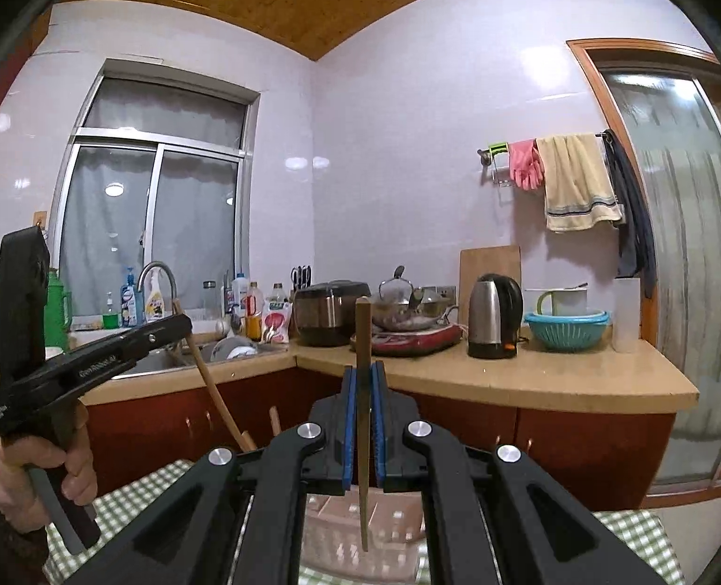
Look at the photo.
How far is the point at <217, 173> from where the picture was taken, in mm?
1519 mm

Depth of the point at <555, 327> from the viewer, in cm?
66.6 cm

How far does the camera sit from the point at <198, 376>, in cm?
69.0 cm

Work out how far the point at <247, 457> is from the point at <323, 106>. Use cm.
215.9 cm

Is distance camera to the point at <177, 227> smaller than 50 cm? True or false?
false

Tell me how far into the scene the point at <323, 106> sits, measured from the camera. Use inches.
67.9 in

